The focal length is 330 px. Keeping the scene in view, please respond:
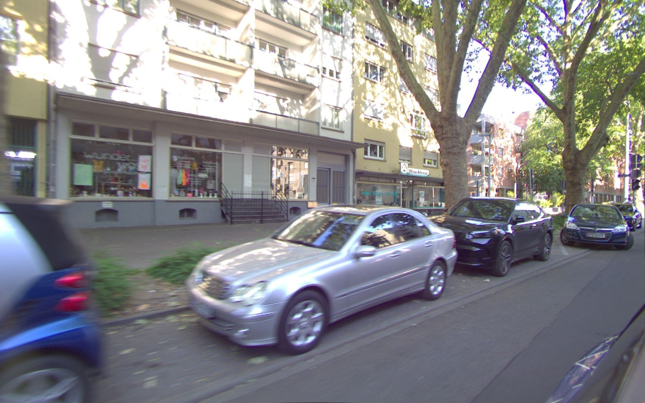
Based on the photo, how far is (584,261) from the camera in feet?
27.4

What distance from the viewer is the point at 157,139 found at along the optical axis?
1462 centimetres

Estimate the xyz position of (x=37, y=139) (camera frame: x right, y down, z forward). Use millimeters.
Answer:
(-10366, -2057, 12308)

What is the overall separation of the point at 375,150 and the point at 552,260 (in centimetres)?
1967

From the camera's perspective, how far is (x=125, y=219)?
13919 millimetres

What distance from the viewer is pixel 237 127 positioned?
16.2 metres

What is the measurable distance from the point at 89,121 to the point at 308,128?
415 inches

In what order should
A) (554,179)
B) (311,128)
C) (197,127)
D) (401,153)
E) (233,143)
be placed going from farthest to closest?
(554,179), (401,153), (311,128), (233,143), (197,127)

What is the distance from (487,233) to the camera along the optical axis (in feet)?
22.2

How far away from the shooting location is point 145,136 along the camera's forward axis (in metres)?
15.6

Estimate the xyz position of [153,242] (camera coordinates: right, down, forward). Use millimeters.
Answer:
(-4981, 1301, 10084)

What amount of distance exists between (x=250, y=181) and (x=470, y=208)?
11.8 metres

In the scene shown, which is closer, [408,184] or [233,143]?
[233,143]

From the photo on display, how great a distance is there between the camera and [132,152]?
19133 mm

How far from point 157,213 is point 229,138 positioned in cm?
492

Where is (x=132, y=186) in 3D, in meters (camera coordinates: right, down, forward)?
(-9.10, -0.51, 16.36)

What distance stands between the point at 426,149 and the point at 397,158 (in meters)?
4.33

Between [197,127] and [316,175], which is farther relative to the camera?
[316,175]

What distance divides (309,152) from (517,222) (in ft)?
45.9

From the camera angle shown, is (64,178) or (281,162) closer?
(64,178)

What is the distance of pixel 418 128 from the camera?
2770 centimetres

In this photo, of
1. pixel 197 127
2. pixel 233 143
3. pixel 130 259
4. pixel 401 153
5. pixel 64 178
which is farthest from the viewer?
pixel 401 153

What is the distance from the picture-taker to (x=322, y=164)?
21.0 meters
